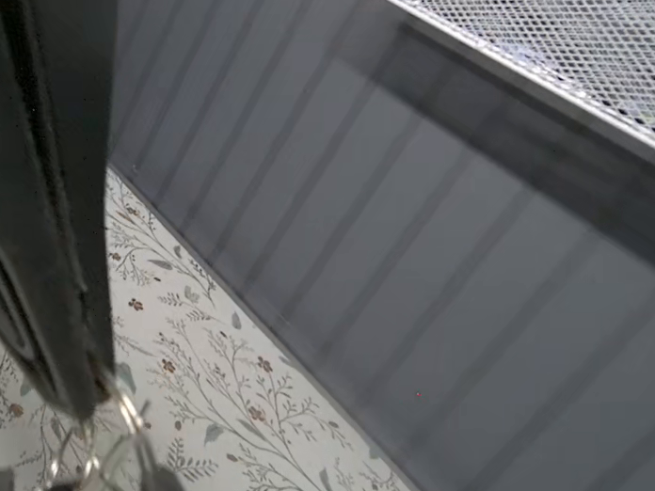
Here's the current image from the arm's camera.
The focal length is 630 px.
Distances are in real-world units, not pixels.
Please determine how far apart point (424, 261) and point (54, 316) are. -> About 0.633 metres
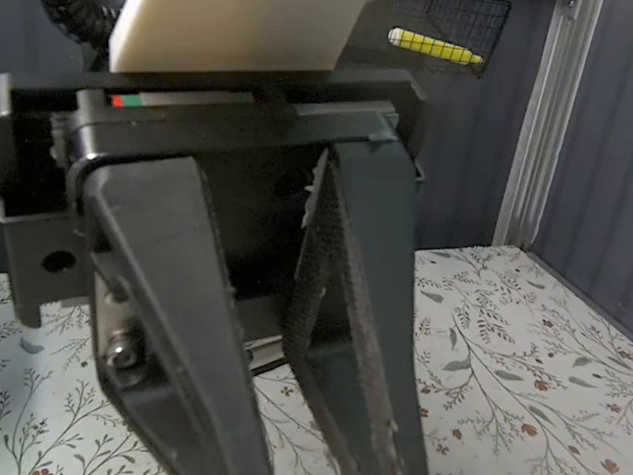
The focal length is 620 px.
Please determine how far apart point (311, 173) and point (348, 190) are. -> About 0.016 metres
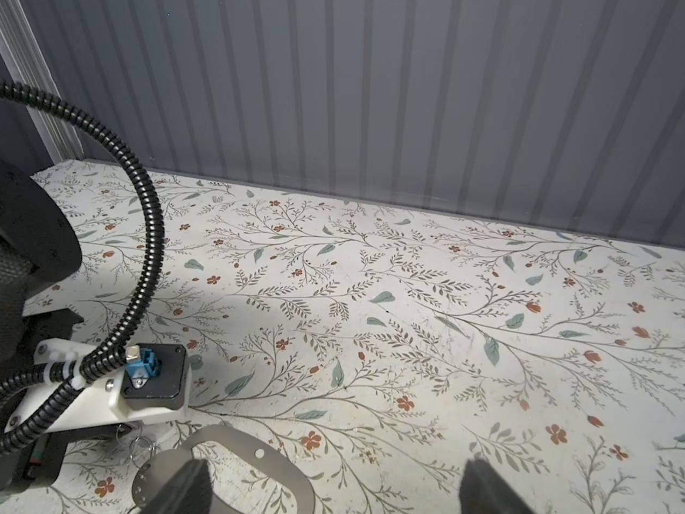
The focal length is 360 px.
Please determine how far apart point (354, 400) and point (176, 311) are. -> About 0.233 metres
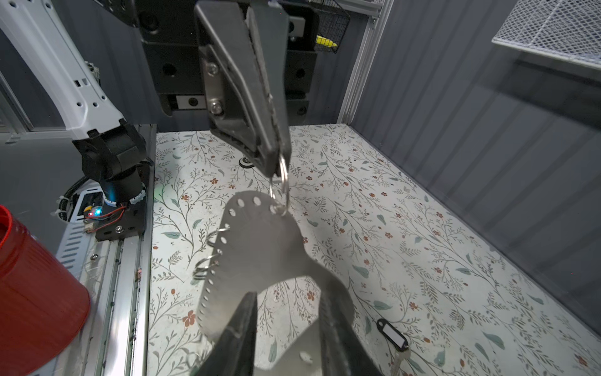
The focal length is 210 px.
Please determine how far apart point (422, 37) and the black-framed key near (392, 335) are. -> About 0.734 metres
